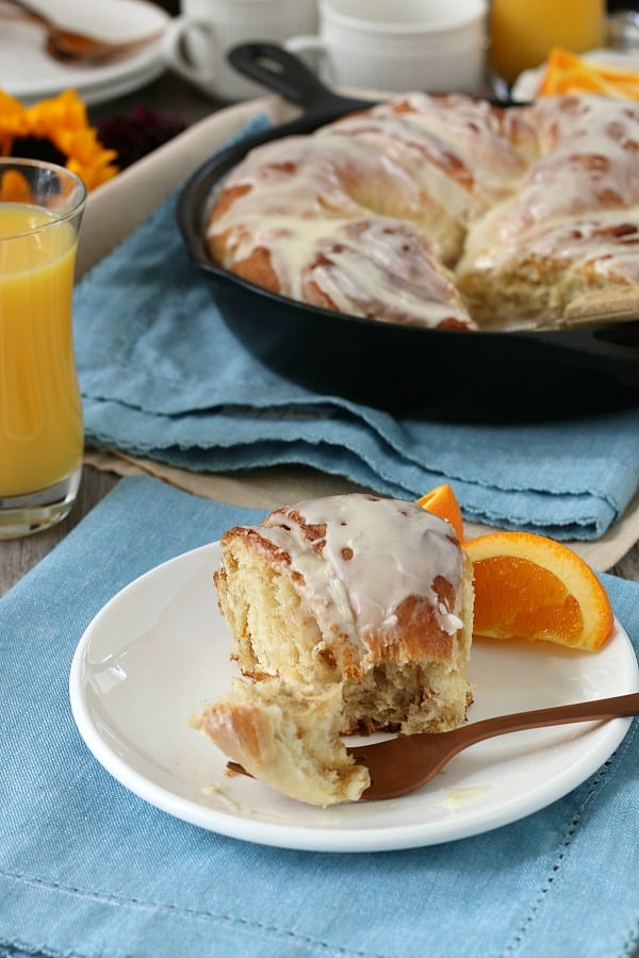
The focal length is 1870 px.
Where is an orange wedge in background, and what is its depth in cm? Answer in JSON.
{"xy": [537, 592], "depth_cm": 68.3}
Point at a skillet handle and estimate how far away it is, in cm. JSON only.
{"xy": [289, 78], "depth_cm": 109.2}
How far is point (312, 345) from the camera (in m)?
0.846
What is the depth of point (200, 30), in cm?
126.3
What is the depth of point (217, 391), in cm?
89.6
